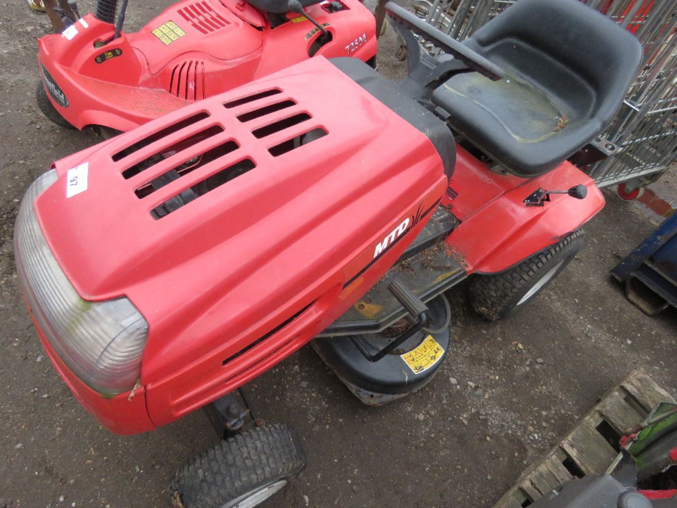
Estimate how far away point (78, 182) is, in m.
0.98
